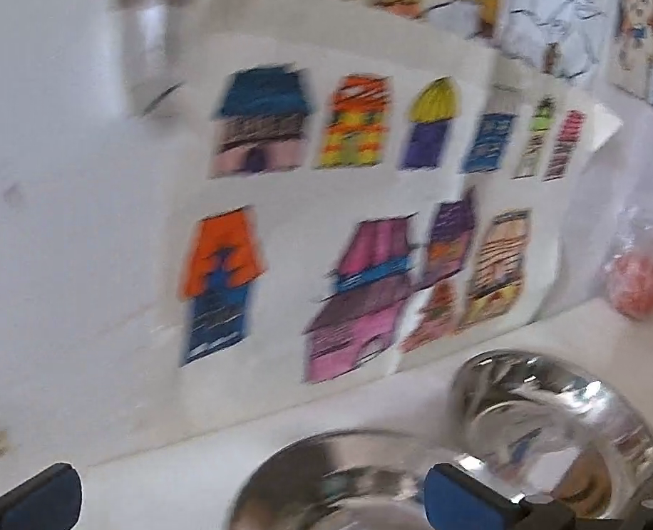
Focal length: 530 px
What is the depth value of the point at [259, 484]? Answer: That's 22.9 cm.
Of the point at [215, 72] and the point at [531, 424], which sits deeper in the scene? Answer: The point at [531, 424] lies farther out.
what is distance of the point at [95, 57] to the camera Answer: The point at [95, 57] sits about 16.5 cm away.
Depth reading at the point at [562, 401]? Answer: About 35.1 cm from the camera.
